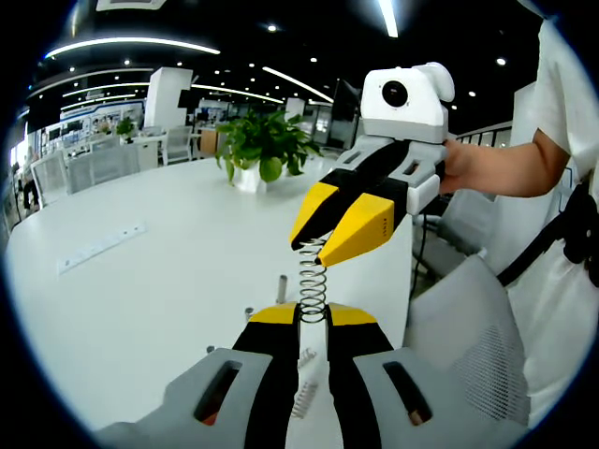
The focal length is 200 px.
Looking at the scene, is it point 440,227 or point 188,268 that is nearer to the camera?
point 188,268

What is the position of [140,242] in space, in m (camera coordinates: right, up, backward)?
(-0.369, -0.053, -0.320)

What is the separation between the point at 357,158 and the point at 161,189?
72.6 cm

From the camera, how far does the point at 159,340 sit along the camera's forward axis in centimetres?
17.0

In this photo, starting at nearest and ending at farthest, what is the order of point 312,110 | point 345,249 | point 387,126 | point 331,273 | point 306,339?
1. point 345,249
2. point 387,126
3. point 306,339
4. point 331,273
5. point 312,110

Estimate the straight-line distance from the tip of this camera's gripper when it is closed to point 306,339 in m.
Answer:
0.162

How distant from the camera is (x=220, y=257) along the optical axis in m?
0.354

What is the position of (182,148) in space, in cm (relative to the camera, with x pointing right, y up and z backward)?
(-195.2, 109.9, -251.4)

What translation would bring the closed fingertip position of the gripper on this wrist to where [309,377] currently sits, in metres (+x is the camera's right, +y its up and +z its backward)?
(-0.002, -0.134, -0.068)

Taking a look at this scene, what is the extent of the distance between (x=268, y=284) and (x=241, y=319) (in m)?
0.086

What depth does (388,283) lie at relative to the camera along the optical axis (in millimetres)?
369

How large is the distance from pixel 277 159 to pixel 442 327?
600mm

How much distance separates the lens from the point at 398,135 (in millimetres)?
145

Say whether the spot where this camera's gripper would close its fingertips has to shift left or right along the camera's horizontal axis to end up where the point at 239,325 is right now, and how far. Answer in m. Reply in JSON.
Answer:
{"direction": "left", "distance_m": 0.099}

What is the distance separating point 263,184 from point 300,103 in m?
6.078

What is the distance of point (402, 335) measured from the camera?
25.4cm

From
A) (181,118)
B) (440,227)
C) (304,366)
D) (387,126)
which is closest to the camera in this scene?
(387,126)

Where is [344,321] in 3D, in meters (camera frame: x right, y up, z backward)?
(0.018, -0.049, -0.085)

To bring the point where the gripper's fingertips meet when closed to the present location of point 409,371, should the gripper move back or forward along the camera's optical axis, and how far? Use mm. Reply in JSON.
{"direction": "back", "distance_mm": 70}

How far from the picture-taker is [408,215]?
30.50 inches

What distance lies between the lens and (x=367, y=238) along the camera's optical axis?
0.101 m

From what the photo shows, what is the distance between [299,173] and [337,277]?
0.445 m

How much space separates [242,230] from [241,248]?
0.072m

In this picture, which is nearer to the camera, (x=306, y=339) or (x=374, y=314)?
(x=306, y=339)

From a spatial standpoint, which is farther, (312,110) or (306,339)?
(312,110)

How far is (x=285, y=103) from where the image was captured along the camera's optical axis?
567.8cm

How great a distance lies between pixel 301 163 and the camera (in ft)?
2.461
